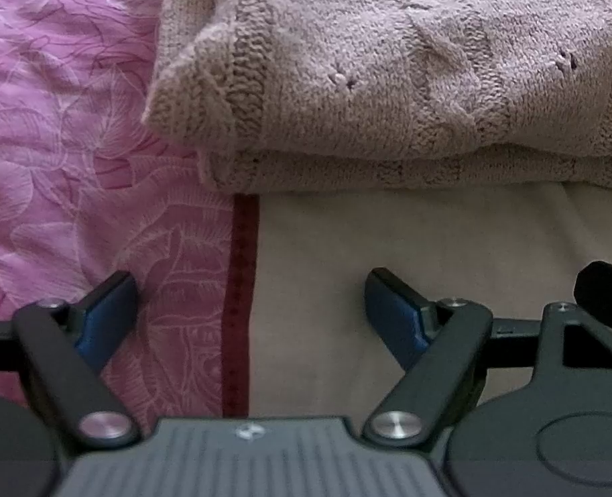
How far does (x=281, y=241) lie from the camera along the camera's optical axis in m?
0.165

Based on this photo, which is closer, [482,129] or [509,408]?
[509,408]

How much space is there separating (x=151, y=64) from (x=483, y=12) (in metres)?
0.130

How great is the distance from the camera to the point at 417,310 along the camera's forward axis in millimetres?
108

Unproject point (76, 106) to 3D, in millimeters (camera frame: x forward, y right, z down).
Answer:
(174, -90, -53)

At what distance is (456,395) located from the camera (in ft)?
0.244

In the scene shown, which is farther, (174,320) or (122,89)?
(122,89)

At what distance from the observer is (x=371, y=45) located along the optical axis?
133 mm

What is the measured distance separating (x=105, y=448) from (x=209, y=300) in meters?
0.098

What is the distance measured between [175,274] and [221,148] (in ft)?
0.179

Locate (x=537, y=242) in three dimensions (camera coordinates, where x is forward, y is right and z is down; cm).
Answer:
(17.3, 8.7, 0.1)

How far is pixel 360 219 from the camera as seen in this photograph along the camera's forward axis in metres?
0.170

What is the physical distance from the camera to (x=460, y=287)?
165 millimetres

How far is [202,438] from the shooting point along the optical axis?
0.061 meters

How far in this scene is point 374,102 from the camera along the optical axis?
0.418 feet

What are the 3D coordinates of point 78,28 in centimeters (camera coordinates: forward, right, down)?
(19.0, -10.2, -9.6)

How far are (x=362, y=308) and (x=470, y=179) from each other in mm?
57

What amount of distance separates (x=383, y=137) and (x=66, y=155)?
11.4 cm

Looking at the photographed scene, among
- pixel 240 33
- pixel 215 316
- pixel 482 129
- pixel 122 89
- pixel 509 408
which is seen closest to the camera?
pixel 509 408

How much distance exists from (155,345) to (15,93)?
0.382 feet

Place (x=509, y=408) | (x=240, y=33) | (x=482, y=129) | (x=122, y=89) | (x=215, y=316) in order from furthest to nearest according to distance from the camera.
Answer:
(x=122, y=89) → (x=215, y=316) → (x=482, y=129) → (x=240, y=33) → (x=509, y=408)

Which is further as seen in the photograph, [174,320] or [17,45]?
[17,45]

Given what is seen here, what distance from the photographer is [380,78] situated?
0.422 feet
